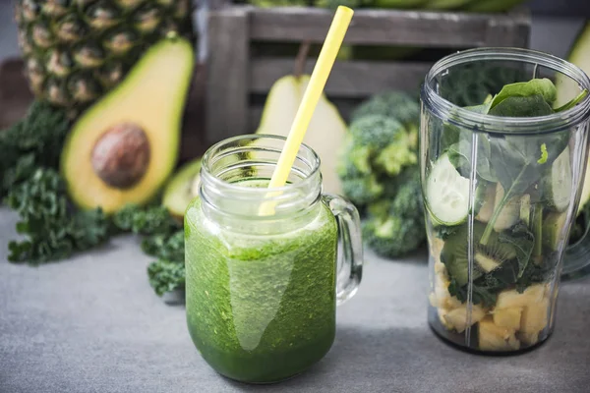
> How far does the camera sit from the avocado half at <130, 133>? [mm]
~910 millimeters
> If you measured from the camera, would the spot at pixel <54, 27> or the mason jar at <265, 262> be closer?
The mason jar at <265, 262>
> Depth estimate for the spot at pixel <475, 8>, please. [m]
~0.95 meters
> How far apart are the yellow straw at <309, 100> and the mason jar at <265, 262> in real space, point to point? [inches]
~4 inches
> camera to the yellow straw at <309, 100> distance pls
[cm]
~73 centimeters
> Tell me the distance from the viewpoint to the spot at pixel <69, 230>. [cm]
~88 centimeters
